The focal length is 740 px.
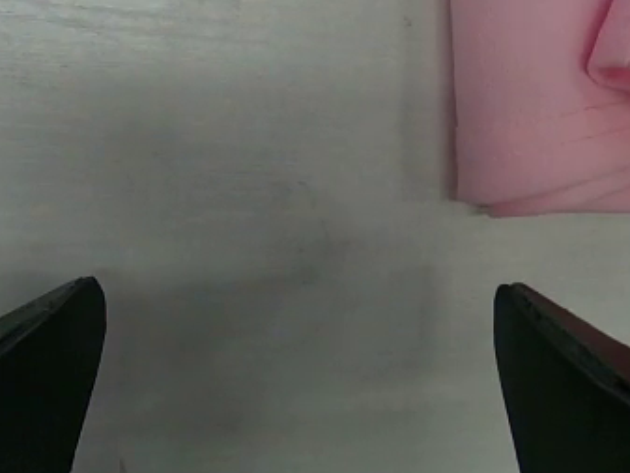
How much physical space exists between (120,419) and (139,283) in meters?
0.03

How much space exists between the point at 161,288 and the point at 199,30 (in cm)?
5.7

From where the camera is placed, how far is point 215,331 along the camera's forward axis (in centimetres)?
17.0

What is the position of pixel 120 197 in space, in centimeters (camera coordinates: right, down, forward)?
(-4.1, -0.8, 15.7)

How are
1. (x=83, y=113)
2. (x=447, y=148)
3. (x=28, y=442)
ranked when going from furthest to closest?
(x=447, y=148)
(x=83, y=113)
(x=28, y=442)

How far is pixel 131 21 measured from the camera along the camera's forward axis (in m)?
0.15

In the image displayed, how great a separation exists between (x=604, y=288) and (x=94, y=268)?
131 mm

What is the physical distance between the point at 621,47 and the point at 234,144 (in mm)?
88

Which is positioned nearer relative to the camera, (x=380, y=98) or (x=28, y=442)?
(x=28, y=442)

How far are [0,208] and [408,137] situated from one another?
0.09 m

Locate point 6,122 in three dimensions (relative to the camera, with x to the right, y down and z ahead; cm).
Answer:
(-6.2, -2.3, 14.8)

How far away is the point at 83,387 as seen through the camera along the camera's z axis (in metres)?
0.14

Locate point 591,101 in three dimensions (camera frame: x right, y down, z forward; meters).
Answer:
(0.065, -0.032, 0.170)

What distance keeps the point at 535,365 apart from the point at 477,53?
7.9cm

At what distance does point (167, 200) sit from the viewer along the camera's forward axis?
0.16 metres

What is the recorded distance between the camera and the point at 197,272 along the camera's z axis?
16.5 centimetres

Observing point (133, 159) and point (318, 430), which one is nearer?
point (133, 159)

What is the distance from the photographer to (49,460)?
0.401 ft

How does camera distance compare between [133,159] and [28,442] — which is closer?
[28,442]

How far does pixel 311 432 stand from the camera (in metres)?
0.18

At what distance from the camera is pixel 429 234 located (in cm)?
17.9

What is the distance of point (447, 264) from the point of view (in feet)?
0.60

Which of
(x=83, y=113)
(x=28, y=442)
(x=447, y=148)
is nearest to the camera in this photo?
(x=28, y=442)
